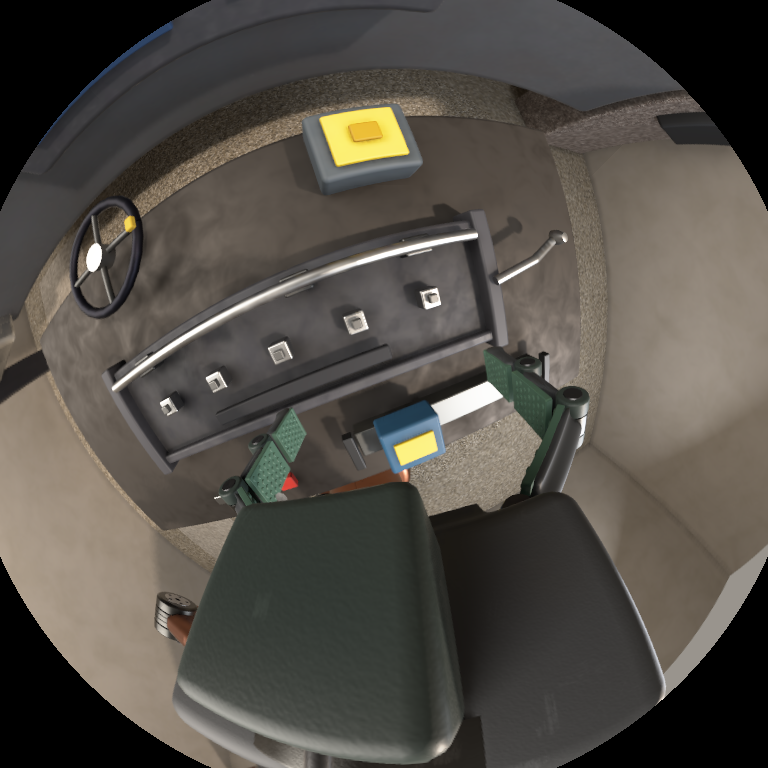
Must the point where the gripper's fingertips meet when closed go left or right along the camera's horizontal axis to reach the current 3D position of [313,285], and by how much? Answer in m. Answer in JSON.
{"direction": "left", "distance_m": 0.083}

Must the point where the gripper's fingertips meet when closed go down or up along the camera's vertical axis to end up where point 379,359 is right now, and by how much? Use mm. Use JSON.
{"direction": "up", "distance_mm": 38}

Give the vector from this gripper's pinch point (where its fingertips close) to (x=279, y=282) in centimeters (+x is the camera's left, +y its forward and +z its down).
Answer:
(11.5, 6.9, -11.6)

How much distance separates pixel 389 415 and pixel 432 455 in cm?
9.1

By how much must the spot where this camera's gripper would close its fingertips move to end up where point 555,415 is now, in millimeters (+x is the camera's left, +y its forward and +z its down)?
(-63, -90, 5)

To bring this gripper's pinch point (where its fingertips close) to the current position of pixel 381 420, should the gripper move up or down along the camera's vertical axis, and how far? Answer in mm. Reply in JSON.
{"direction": "down", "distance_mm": 47}

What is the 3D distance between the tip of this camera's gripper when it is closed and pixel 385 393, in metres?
0.235

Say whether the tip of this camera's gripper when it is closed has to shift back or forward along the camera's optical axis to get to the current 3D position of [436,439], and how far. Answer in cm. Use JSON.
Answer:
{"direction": "forward", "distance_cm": 19.1}

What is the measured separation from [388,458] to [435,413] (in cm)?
9.4

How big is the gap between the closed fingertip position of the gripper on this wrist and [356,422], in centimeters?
25.5

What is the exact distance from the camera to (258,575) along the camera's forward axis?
2.2cm

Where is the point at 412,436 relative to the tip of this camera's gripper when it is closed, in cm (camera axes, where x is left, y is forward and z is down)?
(-3.7, 17.8, 6.7)

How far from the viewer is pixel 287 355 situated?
292 millimetres

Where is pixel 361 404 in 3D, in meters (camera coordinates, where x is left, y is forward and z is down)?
(0.036, 0.405, 0.033)

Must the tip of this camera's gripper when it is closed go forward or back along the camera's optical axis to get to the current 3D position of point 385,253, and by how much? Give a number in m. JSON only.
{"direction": "forward", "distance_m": 0.078}

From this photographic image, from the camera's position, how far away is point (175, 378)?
28.5 centimetres

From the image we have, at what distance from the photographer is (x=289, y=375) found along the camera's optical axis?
1.078ft

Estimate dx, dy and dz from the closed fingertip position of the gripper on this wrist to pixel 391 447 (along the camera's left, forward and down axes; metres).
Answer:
(-0.007, 0.177, 0.082)

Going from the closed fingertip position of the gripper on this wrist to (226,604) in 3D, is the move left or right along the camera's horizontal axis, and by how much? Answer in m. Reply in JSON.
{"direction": "left", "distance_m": 0.022}

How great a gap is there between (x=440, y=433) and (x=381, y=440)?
0.290ft
